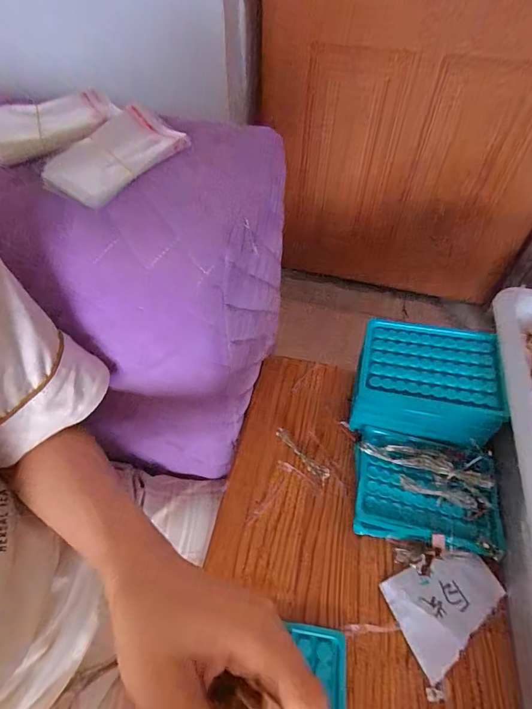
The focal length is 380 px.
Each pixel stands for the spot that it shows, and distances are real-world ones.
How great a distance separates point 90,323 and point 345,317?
3.421 ft

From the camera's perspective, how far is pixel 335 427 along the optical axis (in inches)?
16.39

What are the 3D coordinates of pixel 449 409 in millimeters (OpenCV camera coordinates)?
(167, 50, 343)

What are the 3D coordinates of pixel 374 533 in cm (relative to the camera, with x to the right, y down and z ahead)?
(10.1, 16.7, 34.9)

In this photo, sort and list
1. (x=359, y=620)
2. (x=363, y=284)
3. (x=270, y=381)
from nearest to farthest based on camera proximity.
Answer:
(x=359, y=620), (x=270, y=381), (x=363, y=284)

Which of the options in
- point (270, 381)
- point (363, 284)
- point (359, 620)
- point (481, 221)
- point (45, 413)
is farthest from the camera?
point (363, 284)

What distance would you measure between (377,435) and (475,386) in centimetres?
10.7

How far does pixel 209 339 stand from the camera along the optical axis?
30.4cm

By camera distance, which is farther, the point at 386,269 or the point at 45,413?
the point at 386,269

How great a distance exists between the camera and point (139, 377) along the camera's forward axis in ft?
1.120

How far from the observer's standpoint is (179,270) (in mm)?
264

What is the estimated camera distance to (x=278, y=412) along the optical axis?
0.431m

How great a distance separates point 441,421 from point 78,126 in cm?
42.1

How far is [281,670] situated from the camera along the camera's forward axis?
149 millimetres

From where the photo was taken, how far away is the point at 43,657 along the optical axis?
290 mm

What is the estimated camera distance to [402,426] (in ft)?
1.259

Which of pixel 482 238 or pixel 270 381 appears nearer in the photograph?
pixel 270 381

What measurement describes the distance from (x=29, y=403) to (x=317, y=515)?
0.894 feet

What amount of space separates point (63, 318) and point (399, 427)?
33.2 cm

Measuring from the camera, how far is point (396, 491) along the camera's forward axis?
360 millimetres

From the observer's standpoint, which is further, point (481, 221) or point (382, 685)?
point (481, 221)

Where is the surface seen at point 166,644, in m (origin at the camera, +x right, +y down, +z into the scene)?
(-0.043, 0.125, 0.161)

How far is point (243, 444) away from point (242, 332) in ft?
0.451
